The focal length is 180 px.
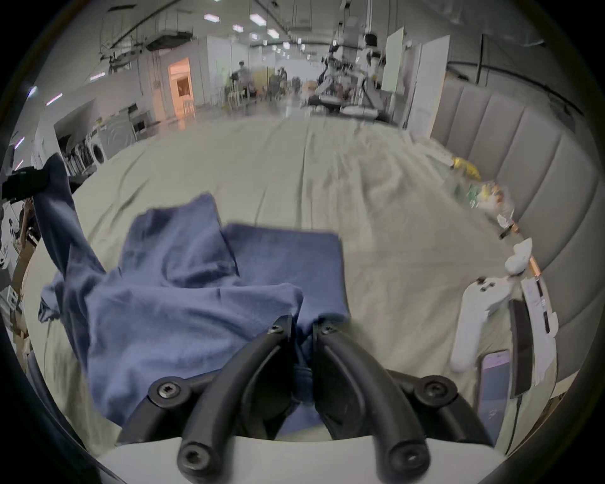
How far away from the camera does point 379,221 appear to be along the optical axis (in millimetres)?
239

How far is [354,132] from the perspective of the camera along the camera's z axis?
20.69 inches

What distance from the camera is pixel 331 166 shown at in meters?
0.336

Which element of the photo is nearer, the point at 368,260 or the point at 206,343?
the point at 206,343

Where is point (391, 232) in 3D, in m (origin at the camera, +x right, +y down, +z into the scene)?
(0.121, -0.014, 0.226)

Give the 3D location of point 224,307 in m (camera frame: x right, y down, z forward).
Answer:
(-0.069, 0.057, 0.141)

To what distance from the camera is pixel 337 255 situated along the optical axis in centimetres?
20.1

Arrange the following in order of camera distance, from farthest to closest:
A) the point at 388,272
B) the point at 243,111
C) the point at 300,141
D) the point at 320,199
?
the point at 243,111 > the point at 300,141 > the point at 320,199 > the point at 388,272

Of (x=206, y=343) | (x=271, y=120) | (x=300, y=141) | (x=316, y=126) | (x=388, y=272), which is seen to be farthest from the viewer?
(x=271, y=120)

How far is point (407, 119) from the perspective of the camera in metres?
2.269

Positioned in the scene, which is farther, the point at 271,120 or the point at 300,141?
the point at 271,120

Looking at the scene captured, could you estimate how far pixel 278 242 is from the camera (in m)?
0.206

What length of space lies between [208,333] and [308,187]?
24.8 centimetres

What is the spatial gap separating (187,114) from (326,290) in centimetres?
716.6

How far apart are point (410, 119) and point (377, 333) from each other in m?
3.424

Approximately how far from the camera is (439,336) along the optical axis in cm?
13.5

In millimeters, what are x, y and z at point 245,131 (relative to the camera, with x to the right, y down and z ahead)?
(-191, -369, 506)

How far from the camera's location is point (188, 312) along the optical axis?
13.4 cm

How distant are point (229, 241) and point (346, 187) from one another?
203mm

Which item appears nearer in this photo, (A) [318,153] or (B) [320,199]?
(B) [320,199]

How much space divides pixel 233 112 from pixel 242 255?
5.042 metres

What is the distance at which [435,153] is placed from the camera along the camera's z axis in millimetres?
451
